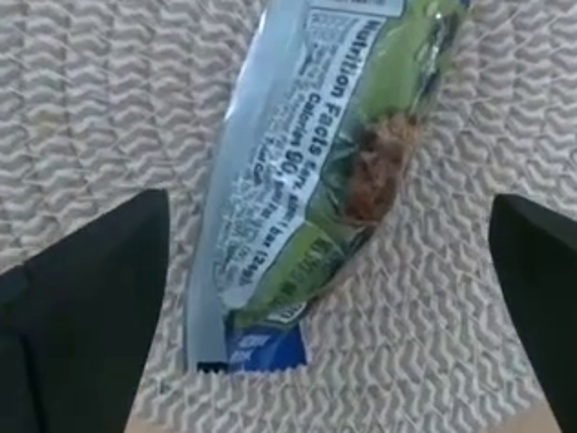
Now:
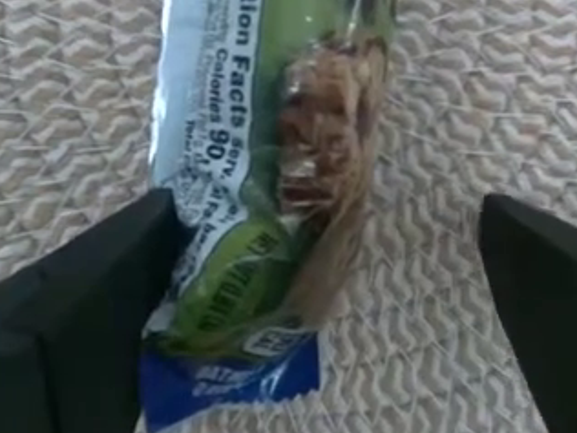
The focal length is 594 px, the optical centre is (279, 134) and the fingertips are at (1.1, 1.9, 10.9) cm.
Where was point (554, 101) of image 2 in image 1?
[523, 159]
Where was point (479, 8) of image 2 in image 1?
[474, 82]
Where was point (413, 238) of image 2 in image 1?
[406, 255]
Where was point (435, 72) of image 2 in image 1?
[435, 128]
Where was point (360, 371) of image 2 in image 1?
[357, 355]
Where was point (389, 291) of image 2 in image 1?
[383, 295]
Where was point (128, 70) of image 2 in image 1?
[200, 103]
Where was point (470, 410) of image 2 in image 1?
[438, 392]
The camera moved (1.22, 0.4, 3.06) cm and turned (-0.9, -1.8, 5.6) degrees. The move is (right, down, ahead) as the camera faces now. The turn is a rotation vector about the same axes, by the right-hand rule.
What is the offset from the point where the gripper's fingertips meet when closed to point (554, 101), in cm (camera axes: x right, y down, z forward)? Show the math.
Same point in image 1: (523, 159)
Lens distortion: small
With the camera's turn undone = (523, 159) rotated by (0.9, 1.8, -5.6) degrees = (546, 125)
Parallax in y = 125 - 101 = 24 px
Pixels from centre = 125 - 134 = -9 px
Depth = (focal length × move down - pixels from centre × move ahead) / parallax = (594 × 0.4 - (-9) × 3.06) / 24 = (237.6 - (-27.54)) / 24 = 265.14 / 24 = 11.0 cm
Right of the camera = (x - centre x) × depth / focal length = (554 - 279) × 11.0 / 594 = 5.1 cm
Down from the camera = (y - centre y) × depth / focal length = (101 - 134) × 11.0 / 594 = -0.6 cm
From the fingertips = (right, down, depth) - fingertips = (5.1, -0.6, 11.0) - (1.1, 1.9, 10.9) = (4.0, -2.5, 0.1) cm
Between the fingers? no
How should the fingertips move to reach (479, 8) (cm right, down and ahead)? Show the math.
Same point in image 1: (474, 82)
Lens distortion: small
With the camera's turn undone = (474, 82) rotated by (0.9, 1.8, -5.6) degrees = (489, 52)
Parallax in y = 52 - 8 = 44 px
Pixels from centre = 52 - 134 = -82 px
Depth = (focal length × move down - pixels from centre × move ahead) / parallax = (594 × 0.4 - (-82) × 3.06) / 44 = (237.6 - (-250.92)) / 44 = 488.52 / 44 = 11.1 cm
Right of the camera = (x - centre x) × depth / focal length = (479 - 279) × 11.1 / 594 = 3.7 cm
Down from the camera = (y - centre y) × depth / focal length = (8 - 134) × 11.1 / 594 = -2.4 cm
From the fingertips = (right, down, depth) - fingertips = (3.7, -2.4, 11.1) - (1.1, 1.9, 10.9) = (2.6, -4.3, 0.2) cm
Between the fingers? no
